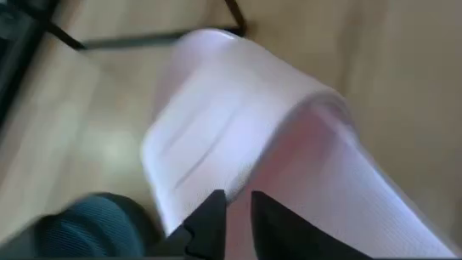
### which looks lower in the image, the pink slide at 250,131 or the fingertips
the fingertips

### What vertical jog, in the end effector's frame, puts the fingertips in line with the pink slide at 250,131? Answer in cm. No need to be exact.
up by 3 centimeters

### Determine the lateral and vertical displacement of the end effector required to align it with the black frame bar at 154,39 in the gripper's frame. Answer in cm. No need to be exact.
left by 6 centimeters; up by 7 centimeters

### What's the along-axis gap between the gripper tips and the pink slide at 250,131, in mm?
roughly 6 millimeters

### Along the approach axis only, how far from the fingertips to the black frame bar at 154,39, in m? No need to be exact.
roughly 0.17 meters

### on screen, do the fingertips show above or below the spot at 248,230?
above

